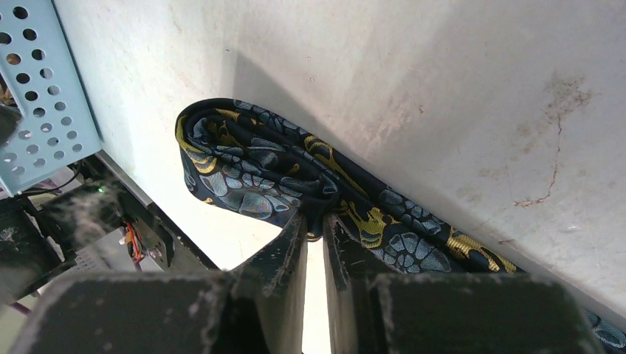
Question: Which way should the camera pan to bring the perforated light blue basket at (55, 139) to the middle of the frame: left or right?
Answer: left

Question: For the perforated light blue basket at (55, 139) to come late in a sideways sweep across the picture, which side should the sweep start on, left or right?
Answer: right

